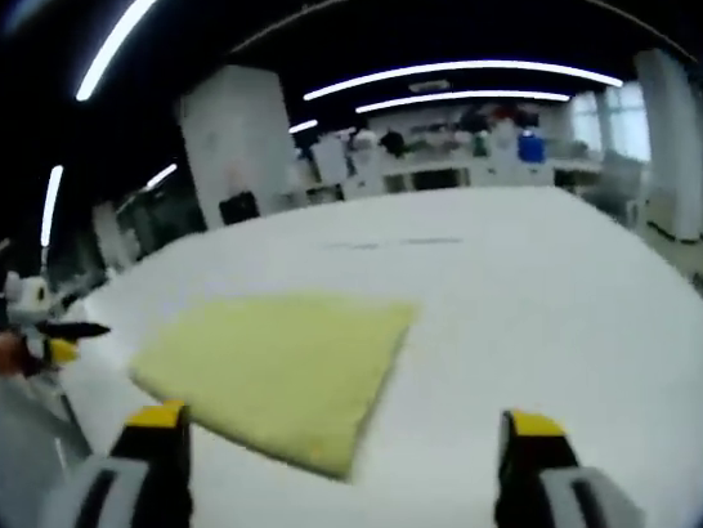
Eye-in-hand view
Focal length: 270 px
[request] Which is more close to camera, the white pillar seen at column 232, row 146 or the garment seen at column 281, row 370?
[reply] the garment
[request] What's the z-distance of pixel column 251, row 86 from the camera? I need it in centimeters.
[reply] about 259.2 cm
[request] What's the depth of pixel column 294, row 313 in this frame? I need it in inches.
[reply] about 14.2 in
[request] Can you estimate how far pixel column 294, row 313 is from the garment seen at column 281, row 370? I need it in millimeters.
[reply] about 113 mm
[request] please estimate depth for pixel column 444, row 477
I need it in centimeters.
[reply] about 12.6 cm
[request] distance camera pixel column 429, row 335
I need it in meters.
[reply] about 0.268 m
